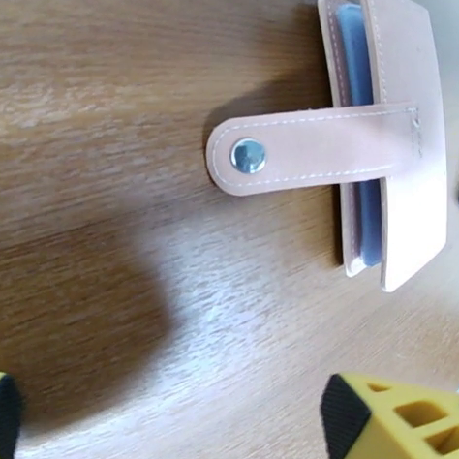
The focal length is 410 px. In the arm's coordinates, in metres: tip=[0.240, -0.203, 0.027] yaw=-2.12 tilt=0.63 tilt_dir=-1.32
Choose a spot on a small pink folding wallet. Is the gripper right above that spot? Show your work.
Small pink folding wallet: at (376, 145)
Spot straight below the gripper: (152, 359)
Offset right in the picture ≈ 0.058 m
Offset up in the picture ≈ 0.062 m
Picture right, in the arm's axes = (cos(yaw), sin(yaw)) = (cos(-2.12), sin(-2.12)) = (-0.522, -0.853)
Picture up, in the arm's axes = (-sin(yaw), cos(yaw)) = (0.853, -0.522)
Move = offset right × picture right + offset up × picture up = 0.058 × (-0.522, -0.853) + 0.062 × (0.853, -0.522) = (0.023, -0.082) m
New position = tip + move = (0.240, -0.203) + (0.023, -0.082) = (0.263, -0.285) m
Distance to move = √(0.023² + (-0.082)²) = 0.085 m
Lined up (within 0.02 m)? 0.085 ≥ 0.02, so no
